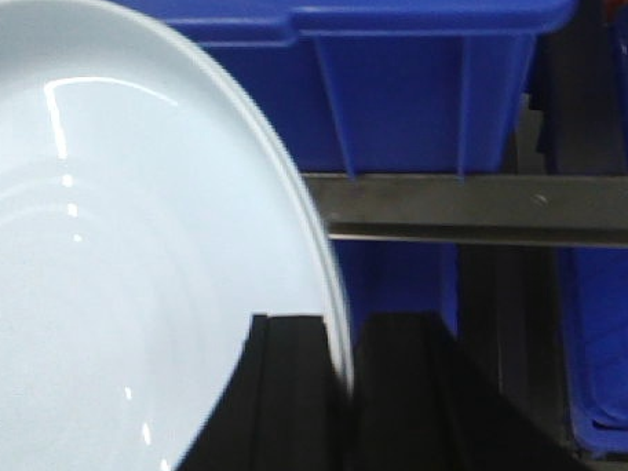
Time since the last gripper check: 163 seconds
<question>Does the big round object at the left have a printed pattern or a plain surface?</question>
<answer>It has a plain, smooth surface with a few shiny highlights.</answer>
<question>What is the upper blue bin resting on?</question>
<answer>A grey metal shelf rail</answer>
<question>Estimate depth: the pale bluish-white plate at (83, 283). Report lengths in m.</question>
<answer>0.157 metres</answer>
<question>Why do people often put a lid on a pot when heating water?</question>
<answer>A lid keeps the heat in, so the water boils sooner.</answer>
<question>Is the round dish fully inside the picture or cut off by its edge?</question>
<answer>It is cut off by the left edge of the picture.</answer>
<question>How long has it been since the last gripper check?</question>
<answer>163 seconds</answer>
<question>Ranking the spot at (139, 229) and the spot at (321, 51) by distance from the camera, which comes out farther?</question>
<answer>the spot at (321, 51)</answer>
